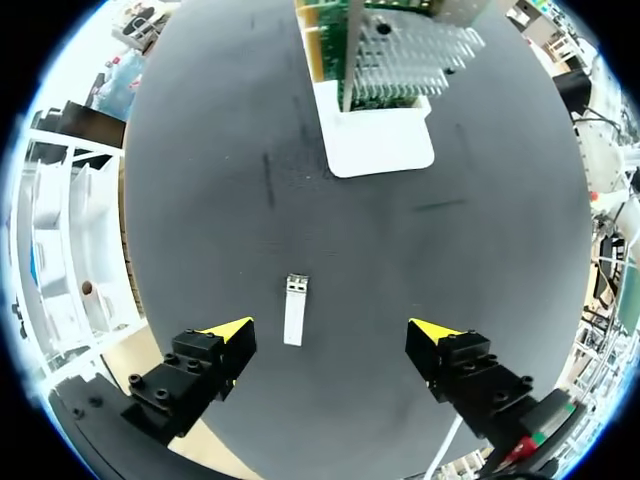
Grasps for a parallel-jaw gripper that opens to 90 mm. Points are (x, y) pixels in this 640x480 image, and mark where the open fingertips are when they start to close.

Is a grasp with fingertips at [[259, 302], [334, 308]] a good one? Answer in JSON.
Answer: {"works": true}

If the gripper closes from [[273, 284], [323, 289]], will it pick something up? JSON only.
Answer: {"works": true}

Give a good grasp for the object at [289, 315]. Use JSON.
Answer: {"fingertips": [[273, 303], [319, 311]]}

